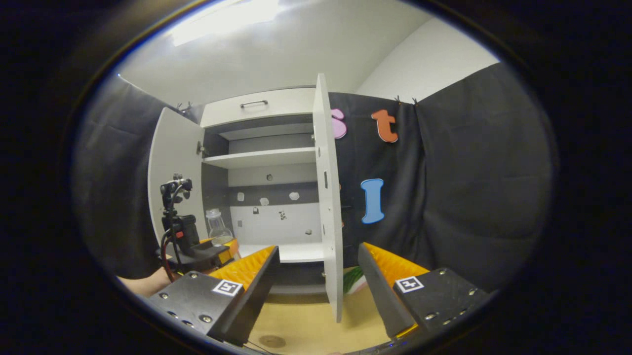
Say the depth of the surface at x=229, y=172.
78.0 cm.

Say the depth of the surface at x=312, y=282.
65.2 cm.

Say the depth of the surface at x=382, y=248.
91.7 cm.

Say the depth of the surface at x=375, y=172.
92.4 cm.

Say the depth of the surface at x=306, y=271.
76.5 cm.

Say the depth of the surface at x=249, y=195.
78.6 cm.

